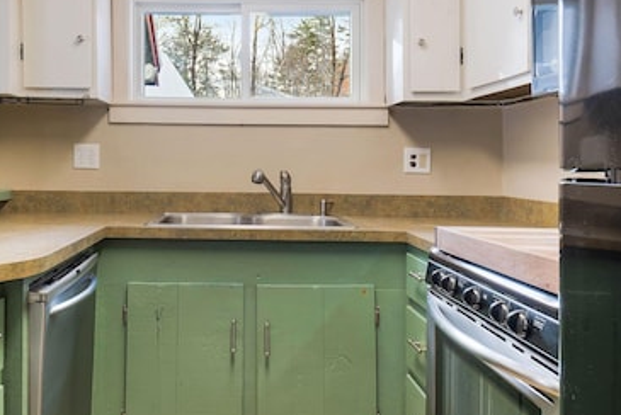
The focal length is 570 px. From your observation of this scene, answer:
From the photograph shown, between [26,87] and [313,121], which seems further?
[313,121]

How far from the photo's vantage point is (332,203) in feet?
8.19

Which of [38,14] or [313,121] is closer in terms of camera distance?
[38,14]

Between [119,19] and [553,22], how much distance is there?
1676 mm

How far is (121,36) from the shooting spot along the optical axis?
7.64 feet

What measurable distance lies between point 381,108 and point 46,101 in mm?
1393

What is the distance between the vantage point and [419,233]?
1872mm

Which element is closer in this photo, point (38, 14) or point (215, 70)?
point (38, 14)

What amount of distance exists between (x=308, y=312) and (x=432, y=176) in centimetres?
94

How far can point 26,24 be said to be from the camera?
202 centimetres

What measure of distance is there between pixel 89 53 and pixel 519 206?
1775 millimetres

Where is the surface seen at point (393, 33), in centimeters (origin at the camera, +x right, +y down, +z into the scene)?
(33, -71, 234)

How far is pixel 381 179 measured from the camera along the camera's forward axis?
2537 millimetres

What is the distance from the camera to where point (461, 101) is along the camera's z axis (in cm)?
226

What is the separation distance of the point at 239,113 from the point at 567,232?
5.84 feet

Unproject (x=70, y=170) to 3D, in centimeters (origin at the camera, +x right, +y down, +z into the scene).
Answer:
(-103, -16, 236)

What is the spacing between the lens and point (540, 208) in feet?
7.24

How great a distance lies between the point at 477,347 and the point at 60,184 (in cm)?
184

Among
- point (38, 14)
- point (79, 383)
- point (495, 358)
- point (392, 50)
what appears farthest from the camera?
point (392, 50)

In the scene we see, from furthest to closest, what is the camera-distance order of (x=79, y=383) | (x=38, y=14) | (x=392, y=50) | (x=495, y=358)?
(x=392, y=50) → (x=38, y=14) → (x=79, y=383) → (x=495, y=358)

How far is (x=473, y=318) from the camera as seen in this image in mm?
1320

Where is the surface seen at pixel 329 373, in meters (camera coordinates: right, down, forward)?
(0.06, 0.55, 1.97)

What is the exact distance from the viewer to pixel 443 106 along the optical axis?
2486mm
